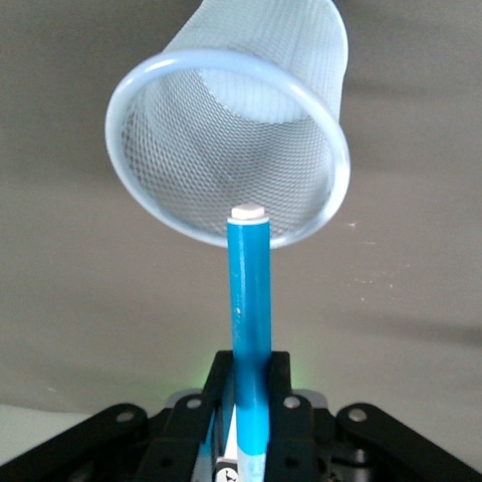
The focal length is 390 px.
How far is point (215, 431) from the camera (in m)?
0.120
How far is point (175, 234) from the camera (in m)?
0.335
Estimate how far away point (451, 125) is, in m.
0.223
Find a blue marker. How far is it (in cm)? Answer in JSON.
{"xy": [248, 225], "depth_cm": 13.5}
